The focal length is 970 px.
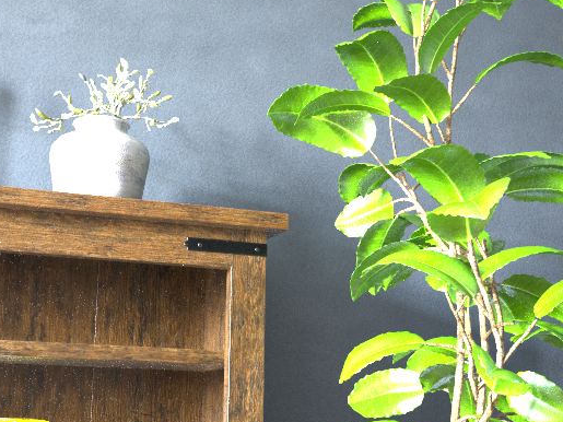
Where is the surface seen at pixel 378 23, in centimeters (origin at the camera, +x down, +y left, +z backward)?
(-47, -24, -247)

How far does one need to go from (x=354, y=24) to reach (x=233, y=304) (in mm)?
770

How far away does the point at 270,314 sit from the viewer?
2.75 m

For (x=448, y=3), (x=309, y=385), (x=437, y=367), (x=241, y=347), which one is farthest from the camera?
(x=448, y=3)

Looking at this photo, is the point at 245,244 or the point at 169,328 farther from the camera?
the point at 169,328

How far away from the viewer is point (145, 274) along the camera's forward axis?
258 centimetres

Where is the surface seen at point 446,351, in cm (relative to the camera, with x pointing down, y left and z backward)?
(30, -35, -210)

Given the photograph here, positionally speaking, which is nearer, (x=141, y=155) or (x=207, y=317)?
(x=141, y=155)

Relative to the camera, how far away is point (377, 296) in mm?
2885

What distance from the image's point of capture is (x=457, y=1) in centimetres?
233

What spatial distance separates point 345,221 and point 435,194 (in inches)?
16.9

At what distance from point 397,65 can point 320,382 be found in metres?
0.92

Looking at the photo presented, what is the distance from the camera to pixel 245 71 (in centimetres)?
286

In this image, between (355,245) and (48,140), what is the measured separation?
0.94m

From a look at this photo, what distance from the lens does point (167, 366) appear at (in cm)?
240

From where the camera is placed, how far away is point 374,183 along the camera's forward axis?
2.38m

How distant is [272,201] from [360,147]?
559 millimetres

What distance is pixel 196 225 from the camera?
2262 millimetres

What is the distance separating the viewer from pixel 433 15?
90.8 inches

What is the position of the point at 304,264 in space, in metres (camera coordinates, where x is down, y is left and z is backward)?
(0.15, -0.07, -2.82)

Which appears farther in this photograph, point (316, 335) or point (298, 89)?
point (316, 335)

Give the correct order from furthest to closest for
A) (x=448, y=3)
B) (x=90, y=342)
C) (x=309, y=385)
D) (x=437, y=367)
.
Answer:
(x=448, y=3) → (x=309, y=385) → (x=90, y=342) → (x=437, y=367)

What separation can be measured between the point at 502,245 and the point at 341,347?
0.66 m
